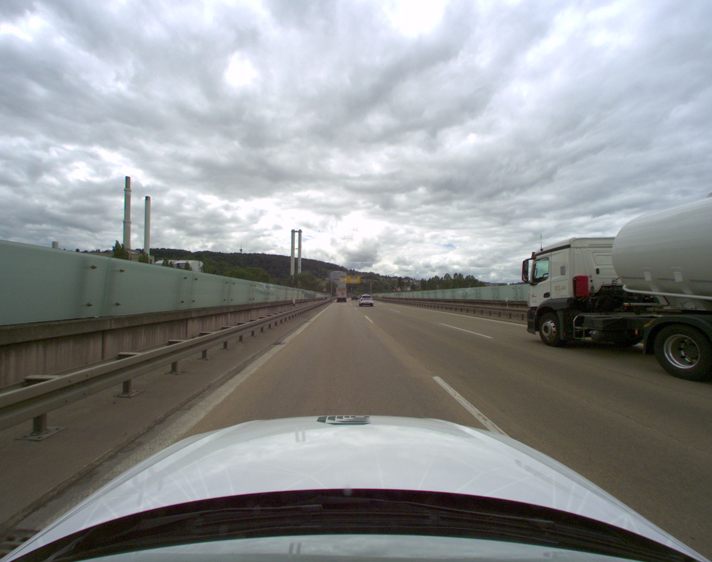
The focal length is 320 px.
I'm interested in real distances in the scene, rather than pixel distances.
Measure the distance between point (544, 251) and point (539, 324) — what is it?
7.35ft

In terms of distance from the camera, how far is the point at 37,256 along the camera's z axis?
159 inches

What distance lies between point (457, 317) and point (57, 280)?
21.4 m

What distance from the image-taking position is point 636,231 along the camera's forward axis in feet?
24.2

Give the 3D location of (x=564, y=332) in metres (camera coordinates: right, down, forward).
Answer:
(5.63, 1.41, 9.04)

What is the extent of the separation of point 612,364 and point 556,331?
7.19 feet

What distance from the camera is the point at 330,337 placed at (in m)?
11.8

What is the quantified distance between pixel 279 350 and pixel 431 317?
51.0 ft

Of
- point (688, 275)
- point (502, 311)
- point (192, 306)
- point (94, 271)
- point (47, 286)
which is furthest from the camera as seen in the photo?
point (502, 311)

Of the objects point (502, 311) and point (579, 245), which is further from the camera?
point (502, 311)

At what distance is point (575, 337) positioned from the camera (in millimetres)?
8685

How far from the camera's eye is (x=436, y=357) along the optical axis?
7859mm

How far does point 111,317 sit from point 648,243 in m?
10.6

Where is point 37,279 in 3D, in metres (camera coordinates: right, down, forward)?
(-4.19, -0.02, 4.01)

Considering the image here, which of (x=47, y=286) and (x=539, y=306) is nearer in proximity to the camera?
(x=47, y=286)

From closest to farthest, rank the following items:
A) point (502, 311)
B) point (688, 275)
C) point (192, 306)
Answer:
point (688, 275), point (192, 306), point (502, 311)

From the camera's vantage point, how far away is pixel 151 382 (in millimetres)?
5113

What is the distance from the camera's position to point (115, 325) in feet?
17.6

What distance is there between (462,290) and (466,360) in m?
23.7

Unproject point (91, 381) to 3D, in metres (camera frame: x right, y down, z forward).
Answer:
(-2.98, 1.12, 3.42)

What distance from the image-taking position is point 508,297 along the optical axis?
21955 millimetres

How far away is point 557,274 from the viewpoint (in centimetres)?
946
